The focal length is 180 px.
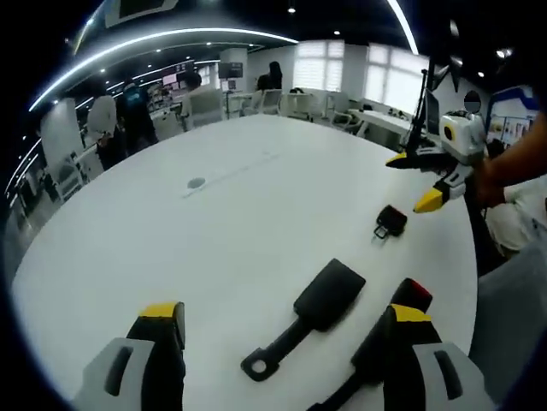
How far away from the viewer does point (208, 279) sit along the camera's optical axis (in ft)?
0.673

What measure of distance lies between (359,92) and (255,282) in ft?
14.973

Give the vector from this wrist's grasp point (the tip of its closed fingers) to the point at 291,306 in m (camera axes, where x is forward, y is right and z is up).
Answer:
(0.070, 0.007, -0.039)

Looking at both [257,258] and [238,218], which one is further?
[238,218]

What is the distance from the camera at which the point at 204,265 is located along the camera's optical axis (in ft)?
0.724

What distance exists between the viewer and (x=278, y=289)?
0.658ft

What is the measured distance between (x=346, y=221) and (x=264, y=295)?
7.14 inches

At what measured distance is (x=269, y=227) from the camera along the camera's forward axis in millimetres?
276

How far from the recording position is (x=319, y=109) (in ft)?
11.928

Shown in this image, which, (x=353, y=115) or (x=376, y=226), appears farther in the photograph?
(x=353, y=115)

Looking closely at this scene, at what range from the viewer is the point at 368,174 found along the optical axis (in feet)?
1.397

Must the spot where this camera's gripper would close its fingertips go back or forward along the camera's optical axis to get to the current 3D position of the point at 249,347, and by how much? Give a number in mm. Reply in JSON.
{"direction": "forward", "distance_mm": 33}

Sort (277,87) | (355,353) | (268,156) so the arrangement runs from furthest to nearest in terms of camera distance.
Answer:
1. (277,87)
2. (268,156)
3. (355,353)

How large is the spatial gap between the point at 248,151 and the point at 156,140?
2616 millimetres

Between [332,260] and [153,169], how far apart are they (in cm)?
55.4

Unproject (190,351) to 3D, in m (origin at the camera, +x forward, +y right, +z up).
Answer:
(0.135, -0.097, -0.140)

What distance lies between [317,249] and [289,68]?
225.35 inches

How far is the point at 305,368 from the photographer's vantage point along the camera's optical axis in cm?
13.2

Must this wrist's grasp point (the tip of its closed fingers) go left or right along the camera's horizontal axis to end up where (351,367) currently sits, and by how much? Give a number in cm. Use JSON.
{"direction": "right", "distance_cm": 6.8}

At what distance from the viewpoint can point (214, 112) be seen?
217.2 centimetres

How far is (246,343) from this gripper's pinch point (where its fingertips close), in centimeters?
8.7

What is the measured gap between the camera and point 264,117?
3.021 feet

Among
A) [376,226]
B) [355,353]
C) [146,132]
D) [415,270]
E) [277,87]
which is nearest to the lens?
[355,353]

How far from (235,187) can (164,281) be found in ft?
0.744

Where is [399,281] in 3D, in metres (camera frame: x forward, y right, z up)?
(0.202, 0.165, -0.086)

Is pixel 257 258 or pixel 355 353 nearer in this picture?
pixel 355 353

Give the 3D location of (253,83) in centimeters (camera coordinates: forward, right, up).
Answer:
(425.6, -85.0, 408.5)
